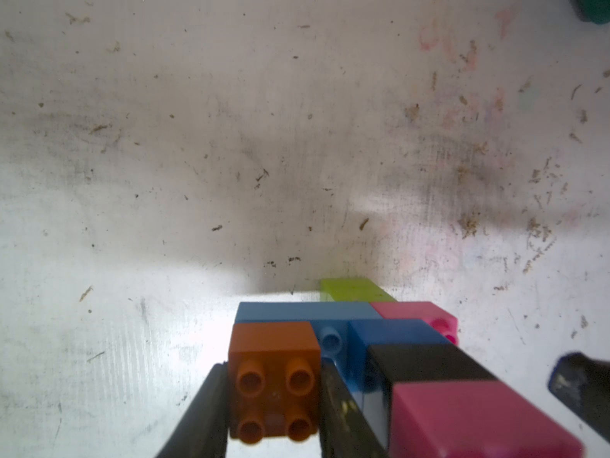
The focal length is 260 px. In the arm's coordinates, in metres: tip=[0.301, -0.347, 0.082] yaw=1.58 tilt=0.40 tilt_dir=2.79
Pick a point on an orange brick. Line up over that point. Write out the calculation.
Orange brick: pixel (273, 350)
Going straight down, the gripper lands at: (273, 377)
Gap right in the image ≈ -0.002 m
Gap up in the image ≈ 0.014 m
Image right, in the arm's axes = (cos(yaw), sin(yaw)) = (cos(1.58), sin(1.58)) = (-0.009, 1.000)
Image up, in the arm's axes = (-sin(yaw), cos(yaw)) = (-1.000, -0.009)
Move = gap right × image right + gap up × image up = -0.002 × (-0.009, 1.000) + 0.014 × (-1.000, -0.009) = (-0.014, -0.002) m
Target = tip + move = (0.301, -0.347) + (-0.014, -0.002) = (0.287, -0.349) m
Length of the move = √((-0.014)² + (-0.002)²) = 0.014 m
Already lined up (within 0.02 m)? 0.014 < 0.02, so yes
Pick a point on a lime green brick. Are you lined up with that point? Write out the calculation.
Lime green brick: pixel (343, 290)
Going straight down, the gripper lands at: (273, 377)
Gap right in the image ≈ 0.049 m
Gap up in the image ≈ 0.013 m
Image right, in the arm's axes = (cos(yaw), sin(yaw)) = (cos(1.58), sin(1.58)) = (-0.009, 1.000)
Image up, in the arm's axes = (-sin(yaw), cos(yaw)) = (-1.000, -0.009)
Move = gap right × image right + gap up × image up = 0.049 × (-0.009, 1.000) + 0.013 × (-1.000, -0.009) = (-0.013, 0.049) m
Target = tip + move = (0.301, -0.347) + (-0.013, 0.049) = (0.288, -0.298) m
Length of the move = √((-0.013)² + 0.049²) = 0.051 m
Lined up (within 0.02 m)? 0.051 ≥ 0.02, so no
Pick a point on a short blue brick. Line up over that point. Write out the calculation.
Short blue brick: pixel (333, 324)
Going straight down, the gripper lands at: (273, 377)
Gap right in the image ≈ 0.029 m
Gap up in the image ≈ 0.010 m
Image right, in the arm's axes = (cos(yaw), sin(yaw)) = (cos(1.58), sin(1.58)) = (-0.009, 1.000)
Image up, in the arm's axes = (-sin(yaw), cos(yaw)) = (-1.000, -0.009)
Move = gap right × image right + gap up × image up = 0.029 × (-0.009, 1.000) + 0.010 × (-1.000, -0.009) = (-0.010, 0.029) m
Target = tip + move = (0.301, -0.347) + (-0.010, 0.029) = (0.291, -0.318) m
Length of the move = √((-0.010)² + 0.029²) = 0.031 m
Already lined up (within 0.02 m)? 0.031 ≥ 0.02, so no
